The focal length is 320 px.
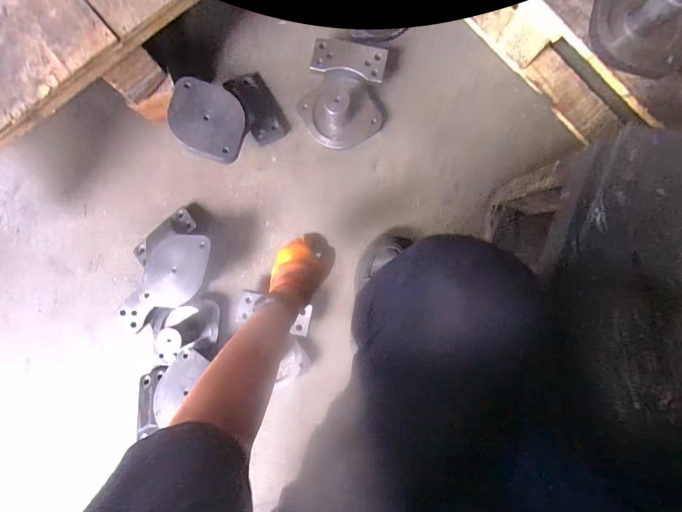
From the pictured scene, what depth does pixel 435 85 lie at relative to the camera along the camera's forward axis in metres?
0.64

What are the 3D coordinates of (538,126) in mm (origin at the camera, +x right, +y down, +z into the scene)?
(405, -265, 647)

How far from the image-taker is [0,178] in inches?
27.23

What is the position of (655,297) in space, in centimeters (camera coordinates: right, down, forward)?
(34.3, 4.5, 34.5)

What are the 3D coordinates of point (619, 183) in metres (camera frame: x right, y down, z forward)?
(0.296, -0.077, 0.335)

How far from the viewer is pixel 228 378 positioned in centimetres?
33.4

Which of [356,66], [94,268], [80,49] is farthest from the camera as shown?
[94,268]

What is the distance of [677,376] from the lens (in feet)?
1.09

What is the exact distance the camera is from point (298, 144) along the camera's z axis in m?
0.66

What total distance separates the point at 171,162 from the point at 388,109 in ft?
1.53

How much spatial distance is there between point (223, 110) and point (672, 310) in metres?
0.72

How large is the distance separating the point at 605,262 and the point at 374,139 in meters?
0.45

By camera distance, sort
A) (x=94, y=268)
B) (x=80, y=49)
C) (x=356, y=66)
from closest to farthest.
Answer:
1. (x=80, y=49)
2. (x=356, y=66)
3. (x=94, y=268)

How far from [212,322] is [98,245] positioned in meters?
0.31

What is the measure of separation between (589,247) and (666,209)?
8.0 cm

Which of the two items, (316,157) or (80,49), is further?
(316,157)

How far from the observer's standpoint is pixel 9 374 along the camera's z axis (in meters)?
0.71

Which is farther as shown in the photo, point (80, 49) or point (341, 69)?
point (341, 69)

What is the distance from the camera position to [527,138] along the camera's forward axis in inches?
25.63

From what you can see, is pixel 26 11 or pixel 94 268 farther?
pixel 94 268

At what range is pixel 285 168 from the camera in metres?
0.67

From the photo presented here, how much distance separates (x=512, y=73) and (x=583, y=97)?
143 mm

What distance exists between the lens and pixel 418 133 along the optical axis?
64.3 cm
